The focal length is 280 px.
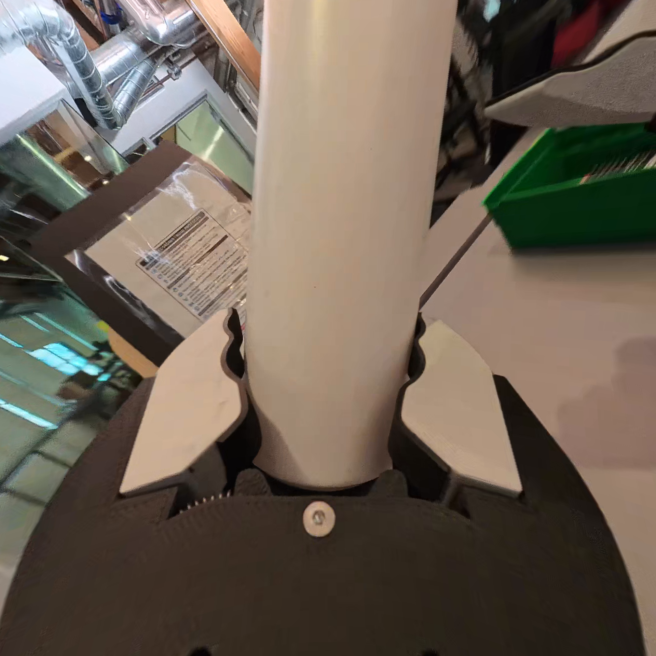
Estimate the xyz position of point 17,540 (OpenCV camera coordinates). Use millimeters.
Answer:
(-2607, 1782, 2309)

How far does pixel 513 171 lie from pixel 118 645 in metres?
0.627

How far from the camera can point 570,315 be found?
1.102 ft

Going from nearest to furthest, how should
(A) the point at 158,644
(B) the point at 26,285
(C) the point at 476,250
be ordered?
(A) the point at 158,644, (C) the point at 476,250, (B) the point at 26,285

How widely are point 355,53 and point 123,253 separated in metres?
0.431

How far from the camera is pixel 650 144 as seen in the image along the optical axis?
0.405 m

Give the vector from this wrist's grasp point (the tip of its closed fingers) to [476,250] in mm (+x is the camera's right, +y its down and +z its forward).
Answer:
(295, -144, 402)

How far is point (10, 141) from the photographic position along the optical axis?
2.495 m

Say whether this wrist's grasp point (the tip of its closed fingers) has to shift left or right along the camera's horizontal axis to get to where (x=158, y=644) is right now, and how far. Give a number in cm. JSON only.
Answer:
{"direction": "left", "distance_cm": 2.2}

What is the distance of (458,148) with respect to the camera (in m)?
3.389

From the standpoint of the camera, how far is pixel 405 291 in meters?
0.090

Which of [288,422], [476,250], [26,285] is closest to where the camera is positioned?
[288,422]

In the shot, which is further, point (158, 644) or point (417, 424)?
point (417, 424)

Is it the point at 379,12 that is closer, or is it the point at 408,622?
the point at 408,622

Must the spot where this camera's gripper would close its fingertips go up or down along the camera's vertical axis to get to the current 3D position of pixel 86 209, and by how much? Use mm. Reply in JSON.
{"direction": "up", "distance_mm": 175}

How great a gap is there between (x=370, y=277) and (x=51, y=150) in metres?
4.636

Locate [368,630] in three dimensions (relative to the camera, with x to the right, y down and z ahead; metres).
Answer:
(0.006, 0.042, 0.038)

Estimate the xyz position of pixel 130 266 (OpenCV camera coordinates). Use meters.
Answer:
(-0.277, -0.086, 0.387)

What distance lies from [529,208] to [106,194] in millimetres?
648

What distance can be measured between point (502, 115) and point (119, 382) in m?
5.902

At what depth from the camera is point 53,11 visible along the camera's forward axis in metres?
1.713

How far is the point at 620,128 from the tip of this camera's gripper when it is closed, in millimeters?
600

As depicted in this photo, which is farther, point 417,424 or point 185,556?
point 417,424

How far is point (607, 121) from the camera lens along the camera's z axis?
0.104m

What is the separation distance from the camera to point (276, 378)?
3.60 inches

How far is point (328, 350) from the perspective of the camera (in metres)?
0.086

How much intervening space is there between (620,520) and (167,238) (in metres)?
0.563
